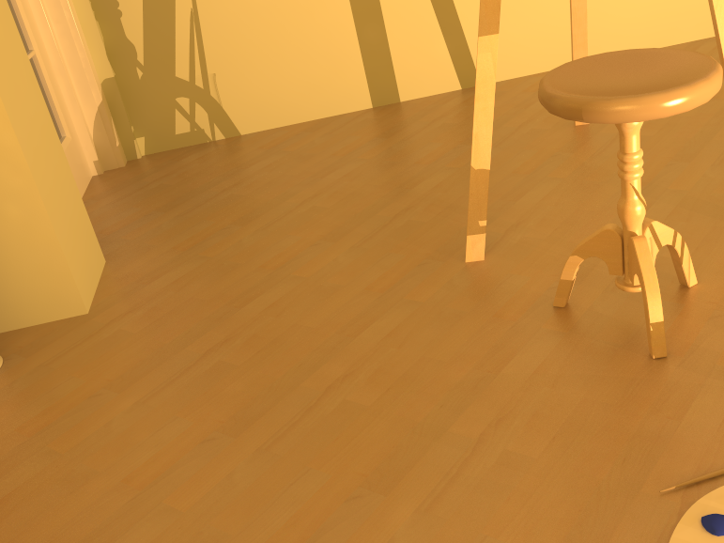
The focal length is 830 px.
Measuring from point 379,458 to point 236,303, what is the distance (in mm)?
813

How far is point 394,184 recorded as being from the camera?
280cm

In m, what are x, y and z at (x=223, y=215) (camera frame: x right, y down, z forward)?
(-0.46, -0.19, 2.83)

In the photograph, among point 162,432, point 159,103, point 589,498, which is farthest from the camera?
point 159,103

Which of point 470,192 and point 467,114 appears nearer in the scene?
point 470,192

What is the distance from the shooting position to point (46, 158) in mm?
2323

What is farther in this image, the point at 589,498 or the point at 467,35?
the point at 467,35

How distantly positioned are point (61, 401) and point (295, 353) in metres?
0.55

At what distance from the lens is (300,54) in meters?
3.51

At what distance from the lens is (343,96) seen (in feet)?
11.8

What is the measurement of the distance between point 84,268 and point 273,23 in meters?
1.49

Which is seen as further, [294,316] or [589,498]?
[294,316]

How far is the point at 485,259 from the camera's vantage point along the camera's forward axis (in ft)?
7.23

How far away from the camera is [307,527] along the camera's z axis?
4.76 feet

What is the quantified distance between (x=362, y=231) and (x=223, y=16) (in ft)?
4.55

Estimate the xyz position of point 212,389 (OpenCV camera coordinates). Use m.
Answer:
(-0.34, 0.27, 1.90)

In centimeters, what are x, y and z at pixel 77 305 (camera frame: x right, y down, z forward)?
(-78, 10, 235)

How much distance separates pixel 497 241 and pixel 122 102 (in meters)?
1.90

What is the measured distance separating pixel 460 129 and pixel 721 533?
7.09 ft

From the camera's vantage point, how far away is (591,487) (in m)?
1.40

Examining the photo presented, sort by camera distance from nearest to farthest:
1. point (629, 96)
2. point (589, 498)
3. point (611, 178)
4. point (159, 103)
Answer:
point (589, 498)
point (629, 96)
point (611, 178)
point (159, 103)

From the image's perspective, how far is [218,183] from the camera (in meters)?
3.13

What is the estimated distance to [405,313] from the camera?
204 cm
